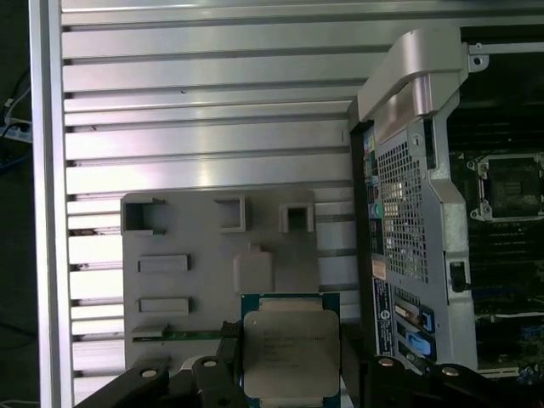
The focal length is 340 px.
[request] Can you see whether the cpu at x=291, y=352 or the thin green memory stick at x=179, y=334 is farther from the camera? Answer in JSON.
[reply] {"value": "thin green memory stick"}
[request] Can you see whether the spot at x=419, y=313 or the slatted aluminium table at x=205, y=94 is farther from the camera? Answer in JSON.
[reply] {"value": "slatted aluminium table at x=205, y=94"}
[request] Can you see whether the spot at x=256, y=331 or the spot at x=163, y=303 is farther from the camera? Answer in JSON.
[reply] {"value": "spot at x=163, y=303"}
[request] Can you see whether the grey fixture plate at x=213, y=264 or the spot at x=10, y=217 is farther from the camera? Answer in JSON.
[reply] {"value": "spot at x=10, y=217"}
[request] Can you see whether the spot at x=42, y=244 or the spot at x=442, y=99 is farther from the camera? Answer in JSON.
[reply] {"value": "spot at x=42, y=244"}
